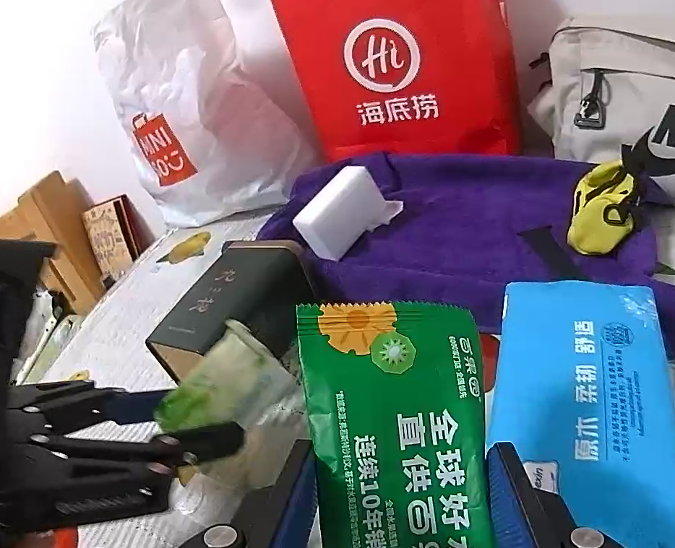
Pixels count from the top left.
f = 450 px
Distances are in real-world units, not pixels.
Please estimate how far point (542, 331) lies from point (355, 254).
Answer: Roughly 22.8 centimetres
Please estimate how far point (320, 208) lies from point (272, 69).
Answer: Roughly 34.6 centimetres
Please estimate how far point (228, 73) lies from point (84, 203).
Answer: Roughly 67.3 centimetres
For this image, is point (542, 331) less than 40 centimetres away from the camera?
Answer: Yes
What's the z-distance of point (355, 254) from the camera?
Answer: Roughly 40.9 centimetres
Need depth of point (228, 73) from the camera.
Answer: Roughly 49.3 centimetres
